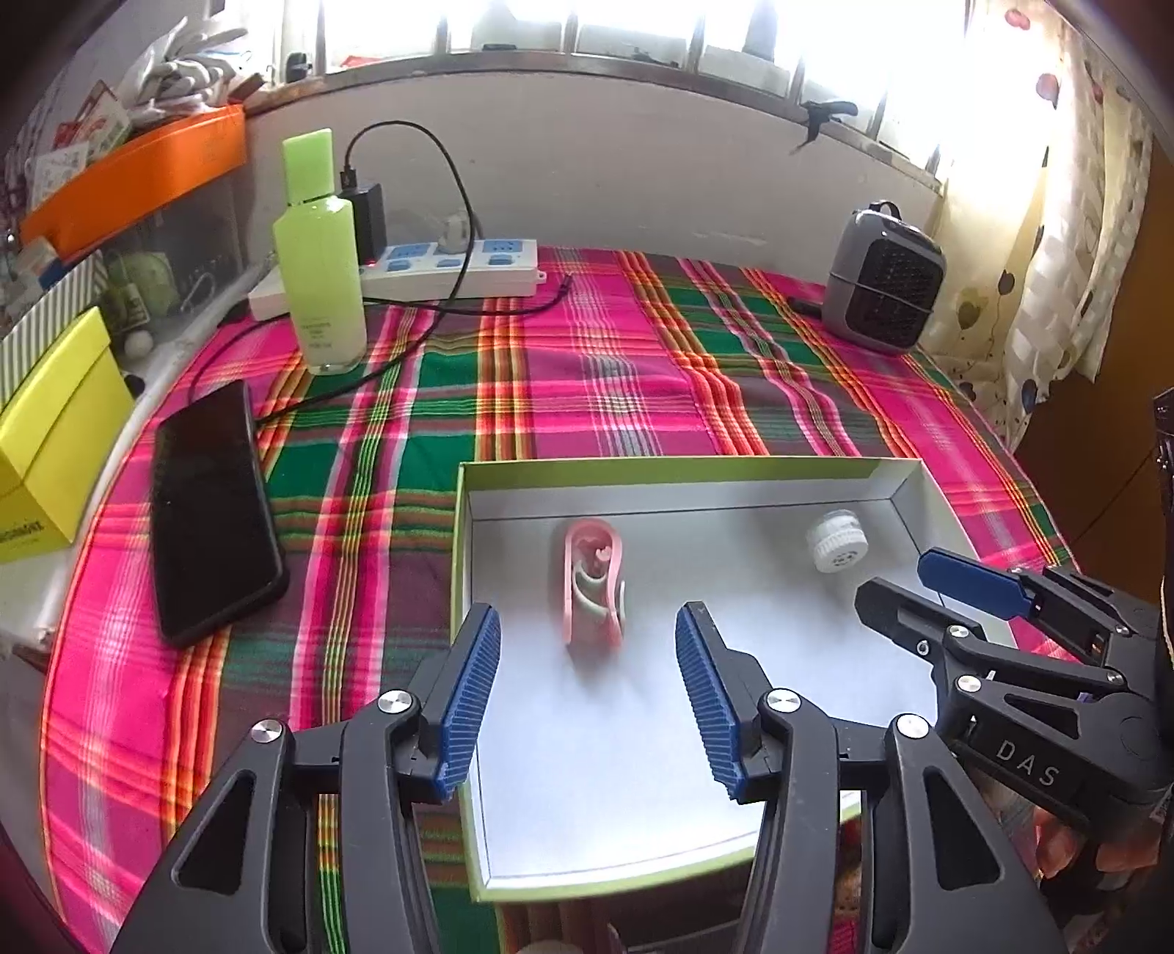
If the black phone at (218, 561) is tapped gently on its left side as the camera sees it, so it shifts a bit, are the pink clip at (593, 588) and the black phone at (218, 561) closer together or further apart afterwards?
(A) further apart (B) closer together
-> (B) closer together
Split the photo with one vertical cut so the black phone at (218, 561) and the pink clip at (593, 588) land in different parts: is the black phone at (218, 561) in the right or left part?
(A) left (B) right
-> (A) left
